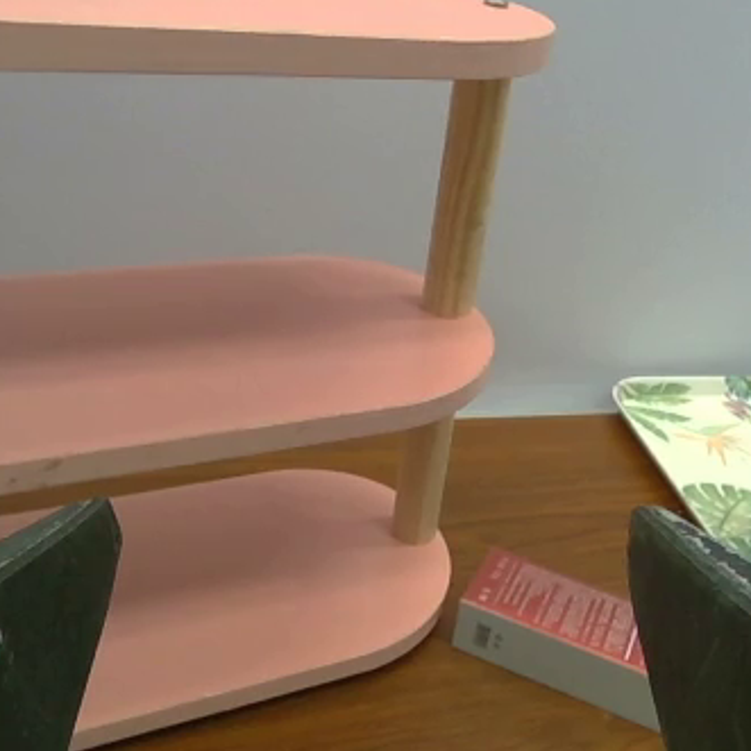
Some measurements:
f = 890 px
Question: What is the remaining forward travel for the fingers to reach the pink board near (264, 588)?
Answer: 18.1cm.

